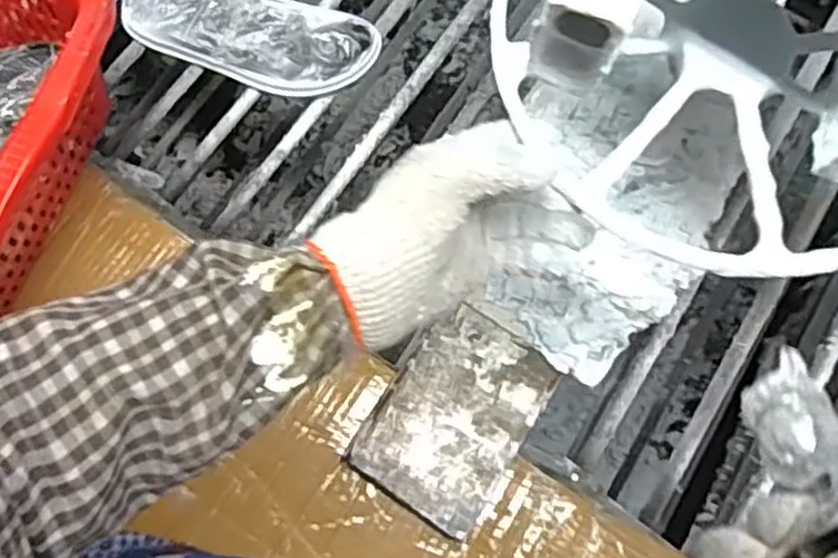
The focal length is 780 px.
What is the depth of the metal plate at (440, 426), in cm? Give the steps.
Edge pixels: (513, 333), (402, 507)
Physical span ≈ 16.5 cm
Span in pixels = √((513 − 402)² + (507 − 333)²) = 206 px
Distance = focal length × physical span ÷ span in pixels = 780 × 16.5 ÷ 206 = 62.5 cm
